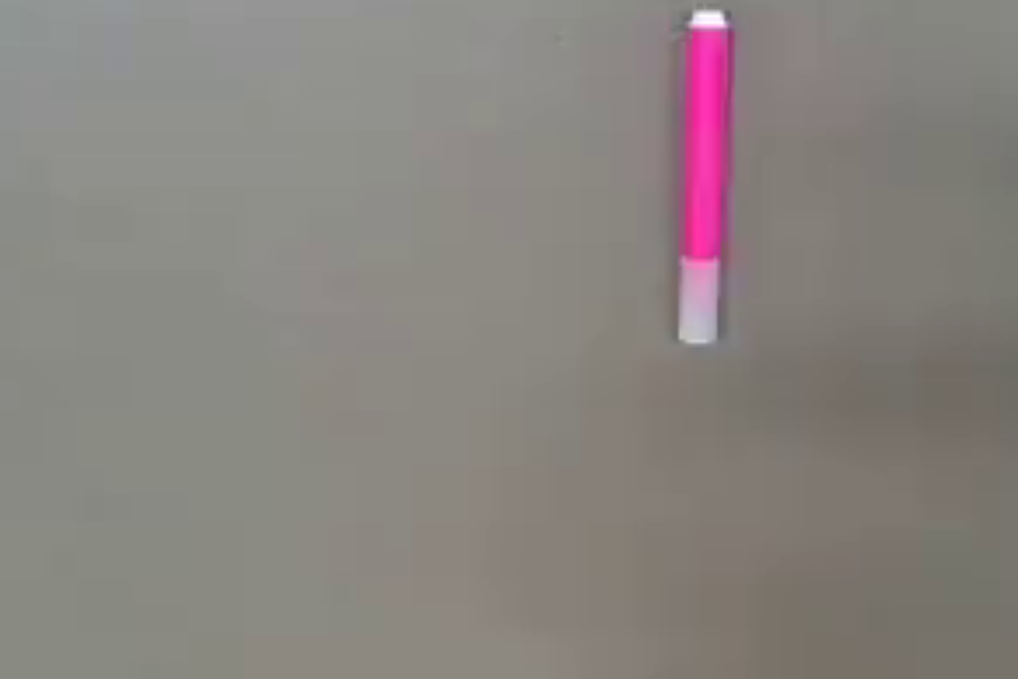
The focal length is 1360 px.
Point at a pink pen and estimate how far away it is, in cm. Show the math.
Position in the image: (708, 26)
Edges: (698, 345), (709, 12)
Size in pixels = √((709 - 698)² + (345 - 12)²) = 333 px
Real size ≈ 13.4 cm
Distance = focal length · real size / size in pixels = 1360 · 13.4 / 333 = 54.7 cm
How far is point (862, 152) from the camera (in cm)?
54.6
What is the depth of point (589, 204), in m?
0.56
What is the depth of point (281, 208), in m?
0.56
